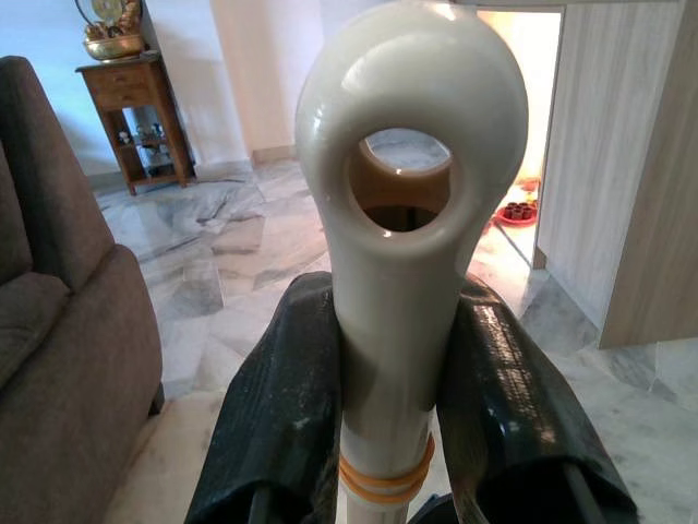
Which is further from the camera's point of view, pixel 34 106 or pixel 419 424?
pixel 34 106

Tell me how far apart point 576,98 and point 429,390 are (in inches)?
44.87

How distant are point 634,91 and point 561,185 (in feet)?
1.09

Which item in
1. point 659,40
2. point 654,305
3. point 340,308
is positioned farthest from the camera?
point 654,305

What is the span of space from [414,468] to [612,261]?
3.364ft

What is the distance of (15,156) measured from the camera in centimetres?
76.8

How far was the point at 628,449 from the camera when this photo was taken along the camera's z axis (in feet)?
2.76

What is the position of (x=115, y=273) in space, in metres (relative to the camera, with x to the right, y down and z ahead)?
(-0.462, 0.026, 0.858)

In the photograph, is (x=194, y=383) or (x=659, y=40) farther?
(x=194, y=383)

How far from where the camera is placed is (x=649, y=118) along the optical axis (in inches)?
31.72

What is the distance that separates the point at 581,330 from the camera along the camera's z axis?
3.686 ft

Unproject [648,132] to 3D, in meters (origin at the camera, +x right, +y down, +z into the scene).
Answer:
(0.539, -0.232, 0.809)

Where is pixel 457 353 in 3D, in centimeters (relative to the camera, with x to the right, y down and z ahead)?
(1.8, 1.6, 7.5)

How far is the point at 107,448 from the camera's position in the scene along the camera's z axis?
785 millimetres

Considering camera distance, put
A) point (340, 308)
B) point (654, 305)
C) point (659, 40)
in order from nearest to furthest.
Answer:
point (340, 308)
point (659, 40)
point (654, 305)

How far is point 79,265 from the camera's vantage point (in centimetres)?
80.6

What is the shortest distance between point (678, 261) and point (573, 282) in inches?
9.58

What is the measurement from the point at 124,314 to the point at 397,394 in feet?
2.97

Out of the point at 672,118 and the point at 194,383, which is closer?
the point at 672,118

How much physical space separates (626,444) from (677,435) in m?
0.10

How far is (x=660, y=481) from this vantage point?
0.79 metres

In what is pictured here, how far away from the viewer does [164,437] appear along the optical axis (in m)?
0.99

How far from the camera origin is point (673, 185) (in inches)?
33.58
